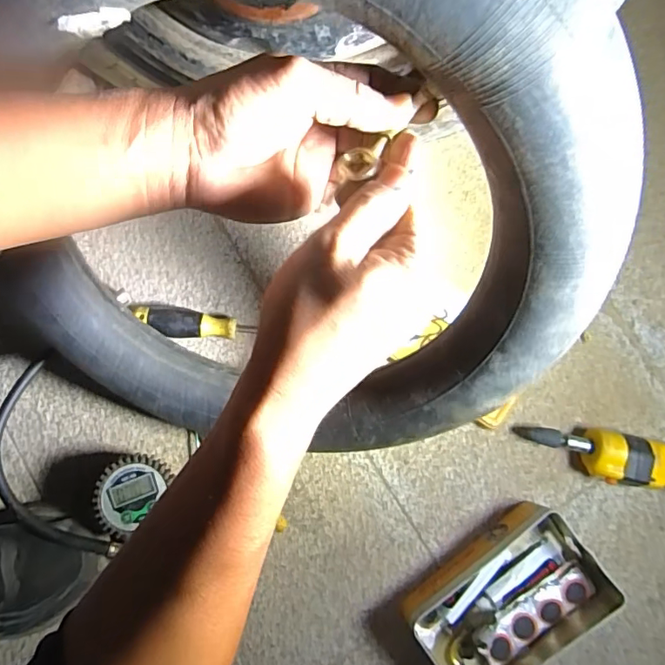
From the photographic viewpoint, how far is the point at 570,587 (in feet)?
1.629

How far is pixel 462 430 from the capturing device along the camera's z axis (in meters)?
0.528

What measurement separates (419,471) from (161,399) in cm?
26.6

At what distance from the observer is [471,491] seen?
1.698ft

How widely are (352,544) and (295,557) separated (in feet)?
0.188

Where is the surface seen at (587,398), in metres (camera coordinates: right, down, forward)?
(0.255, 0.067, 0.545)

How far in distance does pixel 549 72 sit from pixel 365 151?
0.265 feet

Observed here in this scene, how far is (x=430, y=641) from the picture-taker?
0.486 metres

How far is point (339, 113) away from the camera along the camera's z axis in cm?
23.6

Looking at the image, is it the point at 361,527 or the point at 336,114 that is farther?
the point at 361,527

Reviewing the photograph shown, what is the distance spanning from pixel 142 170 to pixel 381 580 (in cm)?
43.7

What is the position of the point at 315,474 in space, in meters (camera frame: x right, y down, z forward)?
(-0.020, 0.144, 0.505)

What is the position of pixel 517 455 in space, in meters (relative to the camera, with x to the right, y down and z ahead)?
(0.181, 0.124, 0.529)

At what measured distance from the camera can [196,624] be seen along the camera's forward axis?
213 mm

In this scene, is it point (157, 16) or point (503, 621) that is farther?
point (503, 621)

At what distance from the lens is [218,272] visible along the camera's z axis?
522mm

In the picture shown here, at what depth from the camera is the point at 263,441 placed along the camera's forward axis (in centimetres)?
20.9

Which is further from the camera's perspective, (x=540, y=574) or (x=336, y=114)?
(x=540, y=574)

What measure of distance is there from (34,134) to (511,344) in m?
0.289

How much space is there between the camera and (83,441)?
483 millimetres

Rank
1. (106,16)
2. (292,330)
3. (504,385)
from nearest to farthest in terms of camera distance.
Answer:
(292,330) < (106,16) < (504,385)

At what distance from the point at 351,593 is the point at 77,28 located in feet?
1.644

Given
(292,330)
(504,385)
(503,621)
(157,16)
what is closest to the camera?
(292,330)
